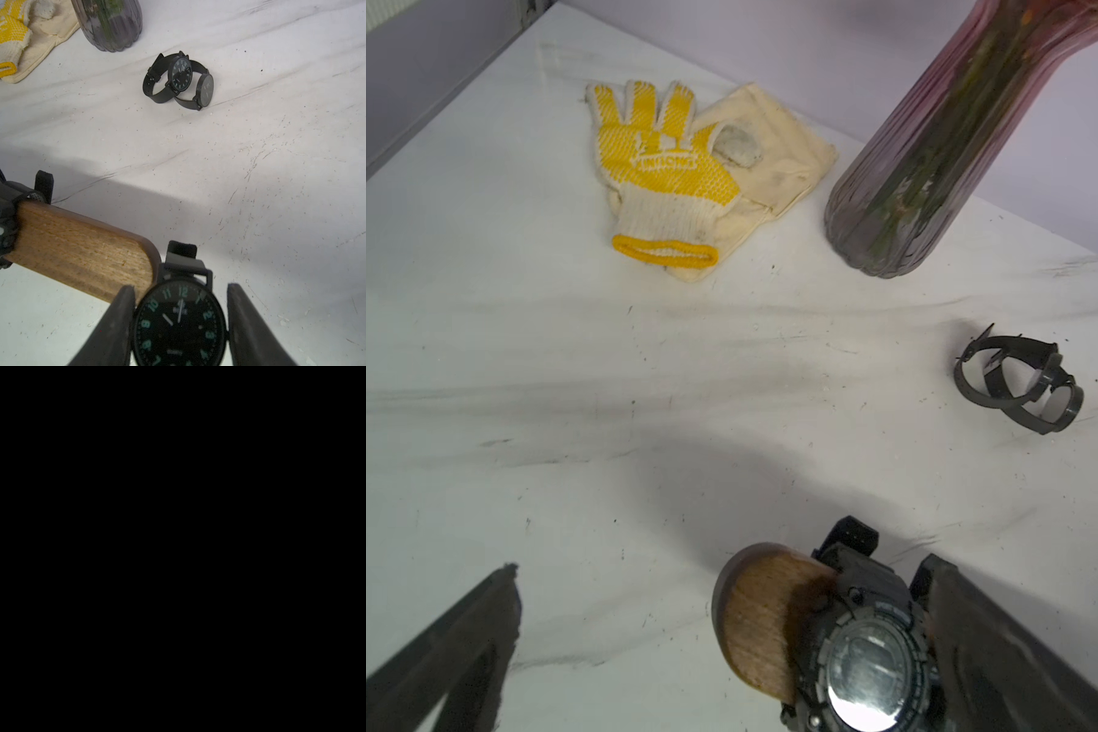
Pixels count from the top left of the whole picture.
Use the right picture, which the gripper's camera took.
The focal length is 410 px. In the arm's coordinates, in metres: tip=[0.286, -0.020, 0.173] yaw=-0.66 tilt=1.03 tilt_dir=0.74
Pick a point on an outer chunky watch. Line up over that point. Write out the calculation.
Outer chunky watch: pixel (869, 660)
Spot straight below the gripper: (652, 611)
Gap right in the picture ≈ 0.067 m
Gap up in the picture ≈ -0.016 m
Picture right, in the arm's axes = (cos(yaw), sin(yaw)) = (cos(-0.66), sin(-0.66)) = (0.790, -0.613)
Picture up, in the arm's axes = (-sin(yaw), cos(yaw)) = (0.613, 0.790)
Move = gap right * picture right + gap up * picture up = 0.067 * (0.790, -0.613) + (-0.016) * (0.613, 0.790) = (0.043, -0.054) m
Target = tip + move = (0.286, -0.020) + (0.043, -0.054) = (0.329, -0.074) m
Distance to move = sqrt(0.043^2 + (-0.054)^2) = 0.069 m
Lined up before moving (within 0.02 m)? 0.069 >= 0.02, so no
